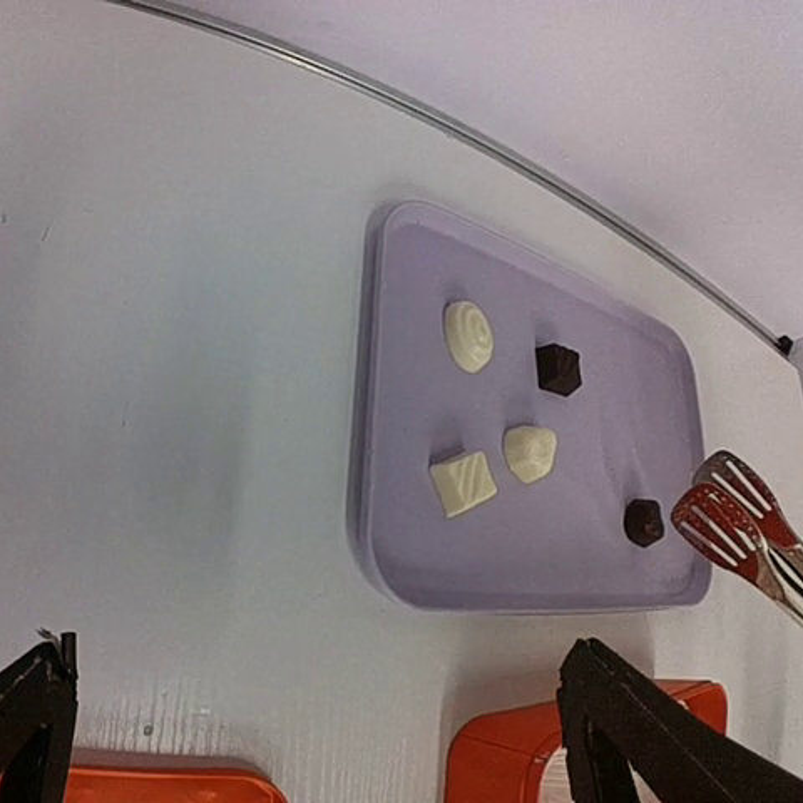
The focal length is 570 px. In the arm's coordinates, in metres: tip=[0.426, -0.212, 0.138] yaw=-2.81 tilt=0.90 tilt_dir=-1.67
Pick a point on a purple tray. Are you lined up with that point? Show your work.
Purple tray: pixel (544, 547)
Spot straight below the gripper: (161, 632)
Offset right in the picture: about 0.202 m
Offset up in the picture: about 0.036 m
Picture right, in the arm's axes = (cos(yaw), sin(yaw)) = (cos(-2.81), sin(-2.81)) = (-0.946, -0.326)
Picture up, in the arm's axes = (-sin(yaw), cos(yaw)) = (0.326, -0.946)
Move = offset right * picture right + offset up * picture up = 0.202 * (-0.946, -0.326) + 0.036 * (0.326, -0.946) = (-0.179, -0.100) m
Target = tip + move = (0.426, -0.212) + (-0.179, -0.100) = (0.247, -0.312) m
Length of the move = sqrt((-0.179)^2 + (-0.100)^2) = 0.205 m
Lined up (within 0.02 m)? 0.205 >= 0.02, so no
